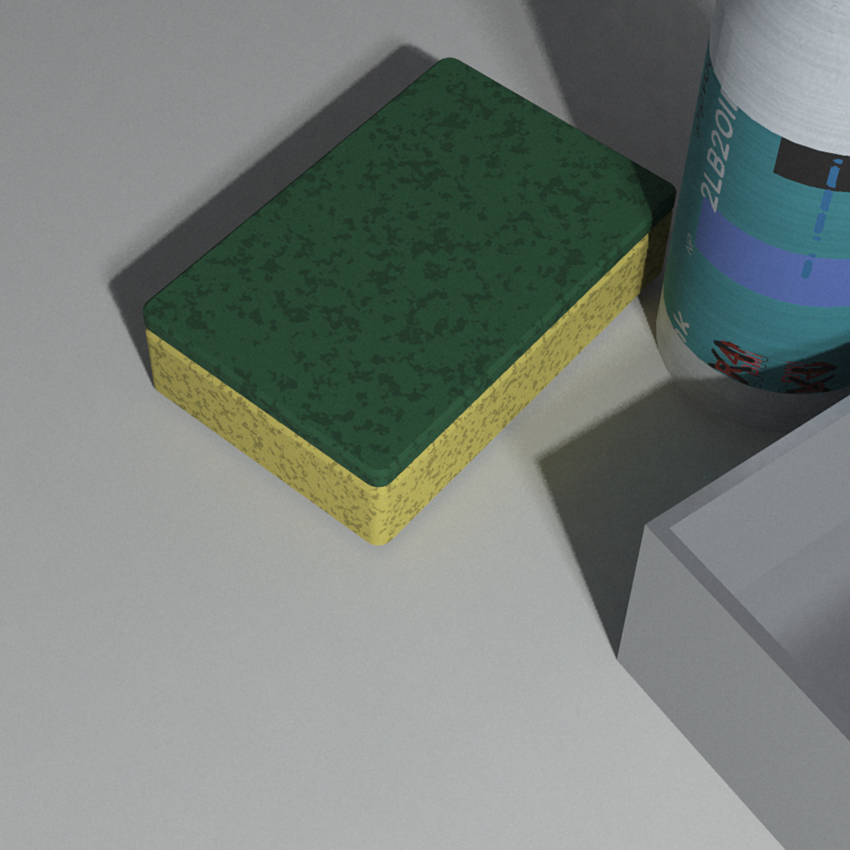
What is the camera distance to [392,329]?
1.361 ft

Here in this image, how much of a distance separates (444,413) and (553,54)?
150 mm

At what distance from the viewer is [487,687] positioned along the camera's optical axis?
396 millimetres

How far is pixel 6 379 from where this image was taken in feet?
1.449

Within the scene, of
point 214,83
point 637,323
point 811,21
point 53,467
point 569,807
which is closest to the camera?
point 811,21

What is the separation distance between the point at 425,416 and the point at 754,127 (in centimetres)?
9.1

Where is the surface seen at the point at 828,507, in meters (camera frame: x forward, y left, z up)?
(0.407, -0.087, -0.018)

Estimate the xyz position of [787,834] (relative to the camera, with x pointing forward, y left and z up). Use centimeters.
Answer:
(37.2, -7.2, -8.1)

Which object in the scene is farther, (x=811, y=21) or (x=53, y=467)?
(x=53, y=467)

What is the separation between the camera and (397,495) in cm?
40.4

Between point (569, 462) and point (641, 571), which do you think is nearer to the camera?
point (641, 571)

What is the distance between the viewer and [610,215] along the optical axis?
0.436 meters

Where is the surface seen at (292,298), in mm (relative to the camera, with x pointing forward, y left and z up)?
(419, 29, 28)

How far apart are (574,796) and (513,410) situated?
3.71 inches

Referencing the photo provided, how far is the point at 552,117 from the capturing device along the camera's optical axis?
1.492ft

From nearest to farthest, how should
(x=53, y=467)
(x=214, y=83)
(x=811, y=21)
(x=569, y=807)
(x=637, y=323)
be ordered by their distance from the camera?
(x=811, y=21)
(x=569, y=807)
(x=53, y=467)
(x=637, y=323)
(x=214, y=83)

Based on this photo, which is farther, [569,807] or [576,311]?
[576,311]

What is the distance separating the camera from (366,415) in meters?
0.401

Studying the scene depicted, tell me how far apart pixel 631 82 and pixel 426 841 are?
225mm

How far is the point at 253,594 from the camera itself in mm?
408

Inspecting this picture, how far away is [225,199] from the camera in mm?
477

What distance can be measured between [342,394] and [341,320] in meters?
0.021

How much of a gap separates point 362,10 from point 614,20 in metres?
0.070
